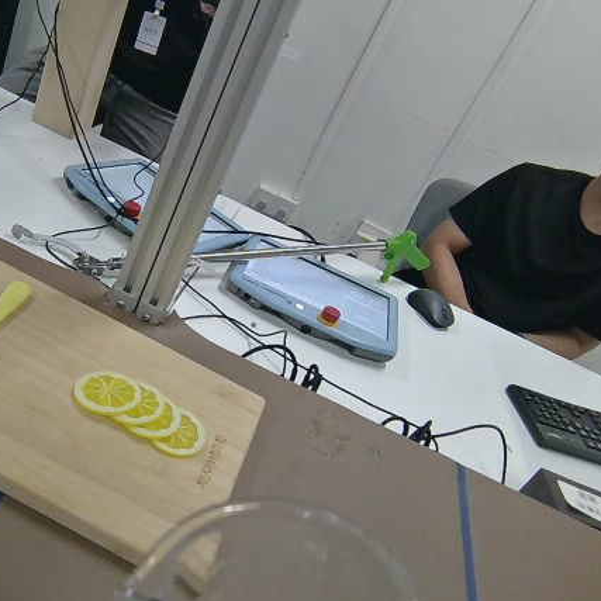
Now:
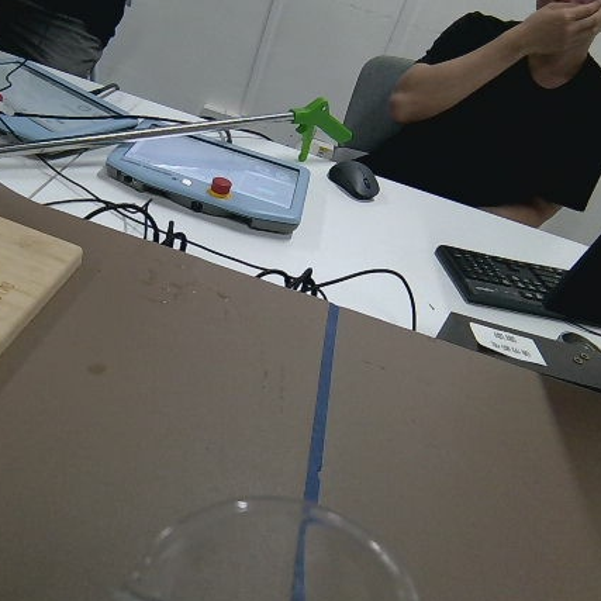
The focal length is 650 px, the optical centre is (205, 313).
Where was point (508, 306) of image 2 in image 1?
[572, 452]
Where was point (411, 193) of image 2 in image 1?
[479, 324]
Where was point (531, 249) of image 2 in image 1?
[587, 393]
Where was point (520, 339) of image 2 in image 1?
[599, 500]
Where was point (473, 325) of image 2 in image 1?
[560, 483]
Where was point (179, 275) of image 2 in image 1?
[336, 426]
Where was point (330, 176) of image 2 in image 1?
[409, 301]
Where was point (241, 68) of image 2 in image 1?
[300, 156]
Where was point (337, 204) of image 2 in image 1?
[418, 332]
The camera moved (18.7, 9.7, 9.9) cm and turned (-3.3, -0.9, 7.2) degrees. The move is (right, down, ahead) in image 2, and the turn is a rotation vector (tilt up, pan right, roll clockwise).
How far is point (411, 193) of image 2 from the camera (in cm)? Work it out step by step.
Match in image 1: (479, 324)
Lens distortion: small
With the camera's turn undone = (479, 324) rotated by (3.3, 0.9, -7.2) degrees = (489, 251)
Parallax in x = 489 - 411 = 78 px
Pixels from centre = 489 - 205 = 284 px
Depth = (focal length * move right - pixels from centre * move ahead) / parallax = (650 * 18.7 - 284 * 9.9) / 78 = (12155 - 2811.6) / 78 = 9343.4 / 78 = 119.8 cm
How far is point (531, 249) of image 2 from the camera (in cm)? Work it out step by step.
Match in image 1: (587, 393)
Lens distortion: small
With the camera's turn undone = (587, 393) rotated by (3.3, 0.9, -7.2) degrees = (604, 307)
Parallax in x = 604 - 531 = 73 px
Pixels from centre = 604 - 205 = 399 px
Depth = (focal length * move right - pixels from centre * move ahead) / parallax = (650 * 18.7 - 399 * 9.9) / 73 = (12155 - 3950.1) / 73 = 8204.9 / 73 = 112.4 cm
